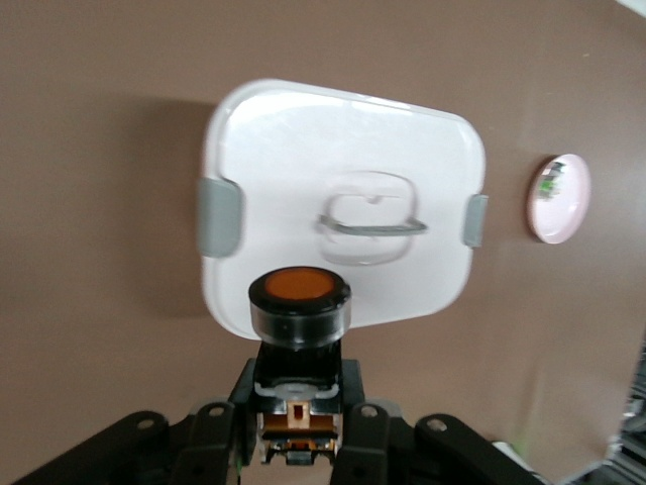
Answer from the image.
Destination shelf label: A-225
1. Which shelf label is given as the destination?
The destination shelf label is A-225.
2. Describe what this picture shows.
A black gripper with an orange-topped round part is in front of a white container with a lid and grey clips, with a small pale pink dish nearby on a brown surface.
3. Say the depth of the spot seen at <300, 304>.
12.2 cm
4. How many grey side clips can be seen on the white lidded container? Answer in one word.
Two
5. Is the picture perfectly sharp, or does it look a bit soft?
The picture looks a bit soft and slightly blurry.
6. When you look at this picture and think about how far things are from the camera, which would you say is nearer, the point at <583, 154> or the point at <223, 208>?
the point at <223, 208>
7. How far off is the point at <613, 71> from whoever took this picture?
81.3 cm
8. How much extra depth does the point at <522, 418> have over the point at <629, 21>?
12.6 cm
